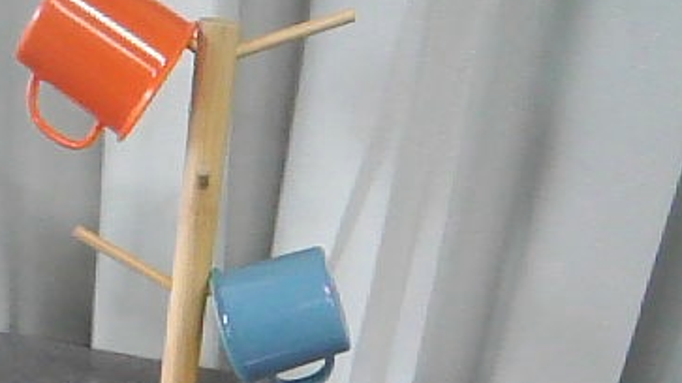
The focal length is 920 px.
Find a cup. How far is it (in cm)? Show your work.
Location: (104, 42)
Edge pixels: (31, 20), (150, 99)
Apparent span = √((150 − 31)² + (99 − 20)²) = 143 px
Real span ≈ 6.8 cm
Depth = focal length × real span ÷ apparent span = 920 × 6.8 ÷ 143 = 43.7 cm
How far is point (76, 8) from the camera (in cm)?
45.5
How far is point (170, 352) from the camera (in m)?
0.563
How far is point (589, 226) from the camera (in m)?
0.650
